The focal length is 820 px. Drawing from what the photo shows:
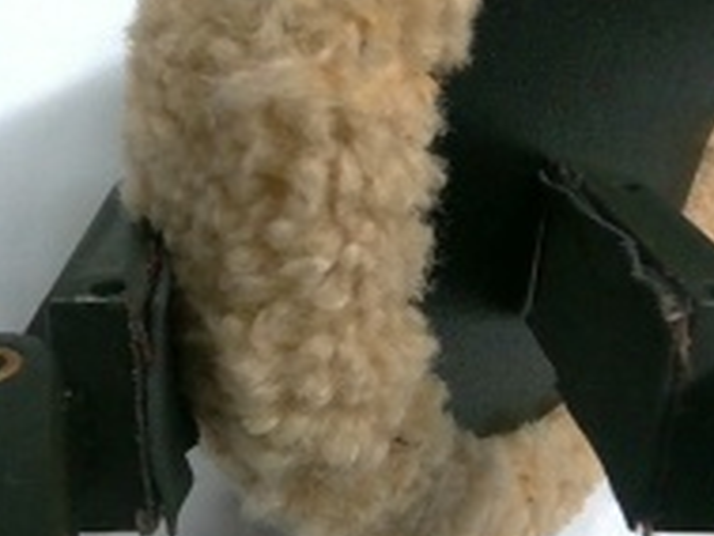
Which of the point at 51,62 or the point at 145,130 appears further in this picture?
the point at 51,62

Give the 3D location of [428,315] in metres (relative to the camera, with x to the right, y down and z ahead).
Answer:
(0.008, 0.005, 0.094)

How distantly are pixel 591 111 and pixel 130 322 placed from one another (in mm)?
69

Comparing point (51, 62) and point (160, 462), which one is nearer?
point (160, 462)

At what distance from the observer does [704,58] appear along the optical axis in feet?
0.473

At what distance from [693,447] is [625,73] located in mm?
57

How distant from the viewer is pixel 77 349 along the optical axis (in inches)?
2.84

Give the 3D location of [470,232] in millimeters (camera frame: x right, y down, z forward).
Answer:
(13, -4, 96)

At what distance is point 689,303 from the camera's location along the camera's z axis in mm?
75

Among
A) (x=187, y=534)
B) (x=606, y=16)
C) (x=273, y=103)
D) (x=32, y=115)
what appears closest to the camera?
(x=273, y=103)

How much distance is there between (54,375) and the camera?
0.224ft

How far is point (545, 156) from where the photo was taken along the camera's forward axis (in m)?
0.103

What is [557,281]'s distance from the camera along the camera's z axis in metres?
0.100

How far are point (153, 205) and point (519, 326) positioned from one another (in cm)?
5.3

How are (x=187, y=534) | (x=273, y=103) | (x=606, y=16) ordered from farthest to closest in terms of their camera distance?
(x=187, y=534), (x=606, y=16), (x=273, y=103)

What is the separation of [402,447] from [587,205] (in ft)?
0.111

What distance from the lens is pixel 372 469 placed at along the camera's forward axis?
90 mm

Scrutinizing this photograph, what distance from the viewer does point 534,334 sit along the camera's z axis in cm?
11.6

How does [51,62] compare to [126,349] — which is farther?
[51,62]

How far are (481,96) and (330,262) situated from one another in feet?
0.089

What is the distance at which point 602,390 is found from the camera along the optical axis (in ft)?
0.294

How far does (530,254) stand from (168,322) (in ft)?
0.164

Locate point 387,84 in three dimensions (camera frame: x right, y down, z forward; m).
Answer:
(0.003, -0.017, 0.073)
